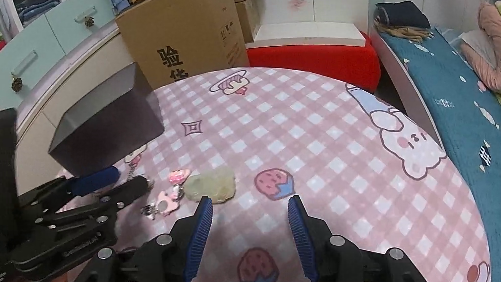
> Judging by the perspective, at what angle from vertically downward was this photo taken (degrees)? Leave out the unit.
42
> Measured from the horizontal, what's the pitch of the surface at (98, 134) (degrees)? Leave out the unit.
90
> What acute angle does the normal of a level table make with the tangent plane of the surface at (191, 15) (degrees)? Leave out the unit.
4
